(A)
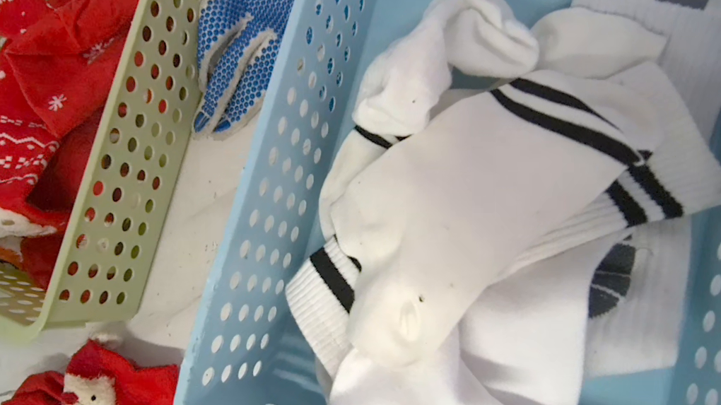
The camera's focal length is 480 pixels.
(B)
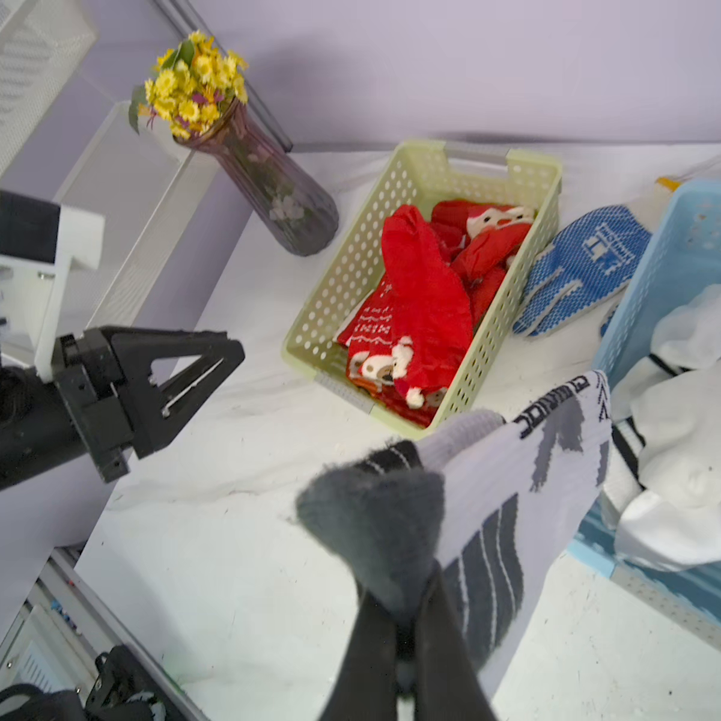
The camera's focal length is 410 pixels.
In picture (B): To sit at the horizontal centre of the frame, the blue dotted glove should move left.
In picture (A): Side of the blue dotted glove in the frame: left.
